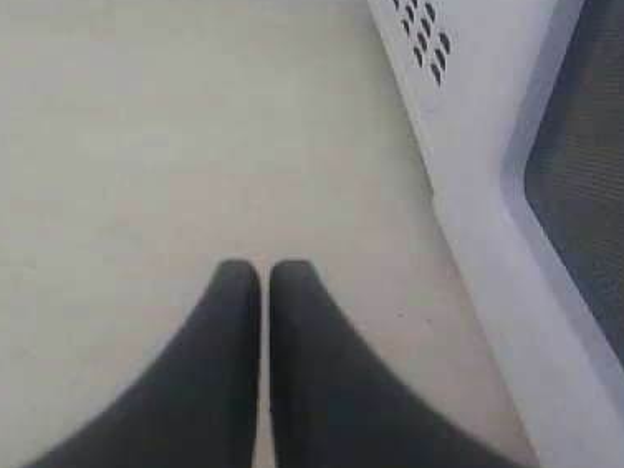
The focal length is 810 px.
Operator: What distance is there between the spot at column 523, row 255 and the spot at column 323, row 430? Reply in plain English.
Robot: Approximately 26.2 cm.
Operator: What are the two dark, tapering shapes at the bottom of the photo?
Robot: They are the fingers of the gripper.
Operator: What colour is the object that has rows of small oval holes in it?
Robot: It is white, with a slight bluish tint.
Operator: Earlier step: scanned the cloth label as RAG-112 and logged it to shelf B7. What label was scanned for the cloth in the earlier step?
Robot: The cloth label was scanned as RAG-112.
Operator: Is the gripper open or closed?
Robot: Almost fully closed.
